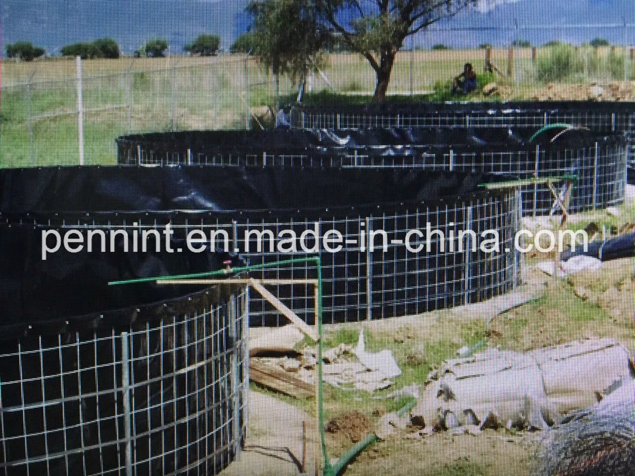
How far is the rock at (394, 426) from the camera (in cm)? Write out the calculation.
Opposite edges: (376, 429), (409, 416)
Real size ≈ 22.7 cm
Size in the image = sqrt((409 - 376)^2 + (429 - 416)^2) = 35 px
Focal length ≈ 1060 px
Distance = focal length * real size / size in the image = 1060 * 22.7 / 35 = 687.5 cm
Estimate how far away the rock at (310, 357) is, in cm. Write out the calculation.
Opposite edges: (309, 347), (309, 369)
Real size ≈ 16.2 cm
Size in the image = 369 - 347 = 22 px
Distance = focal length * real size / size in the image = 1060 * 16.2 / 22 = 780.5 cm
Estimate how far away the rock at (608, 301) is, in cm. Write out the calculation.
Opposite edges: (611, 287), (611, 316)
Real size ≈ 27.2 cm
Size in the image = 316 - 287 = 29 px
Distance = focal length * real size / size in the image = 1060 * 27.2 / 29 = 994.2 cm
